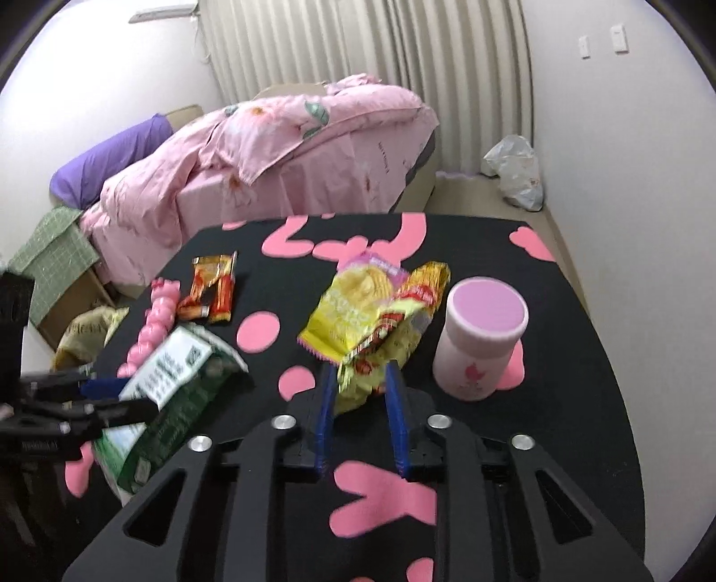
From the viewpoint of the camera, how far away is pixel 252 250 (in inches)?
13.20

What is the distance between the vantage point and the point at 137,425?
12.1 centimetres

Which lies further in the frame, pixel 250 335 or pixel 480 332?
pixel 250 335

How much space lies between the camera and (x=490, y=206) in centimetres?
143.1

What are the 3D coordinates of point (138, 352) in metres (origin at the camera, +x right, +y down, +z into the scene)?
(-0.201, 0.046, 0.189)

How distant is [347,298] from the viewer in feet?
0.718

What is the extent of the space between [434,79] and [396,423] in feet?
7.117

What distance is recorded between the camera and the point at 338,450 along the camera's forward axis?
0.499ft

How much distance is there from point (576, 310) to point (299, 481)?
10.95 inches

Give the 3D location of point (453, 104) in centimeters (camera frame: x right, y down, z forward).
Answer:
(67.8, -140.4, 151.6)

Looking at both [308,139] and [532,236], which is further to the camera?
[308,139]

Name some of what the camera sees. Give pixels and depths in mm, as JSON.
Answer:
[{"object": "pink-lidded cup", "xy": [481, 335], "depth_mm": 130}, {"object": "yellow snack bag", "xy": [385, 340], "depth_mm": 165}]

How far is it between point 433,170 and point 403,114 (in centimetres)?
111.1

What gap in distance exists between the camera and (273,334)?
0.226 m

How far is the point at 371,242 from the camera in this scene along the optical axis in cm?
31.6

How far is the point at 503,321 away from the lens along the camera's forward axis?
133 millimetres

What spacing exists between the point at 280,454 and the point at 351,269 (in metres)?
0.189

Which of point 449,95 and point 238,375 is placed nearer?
point 238,375
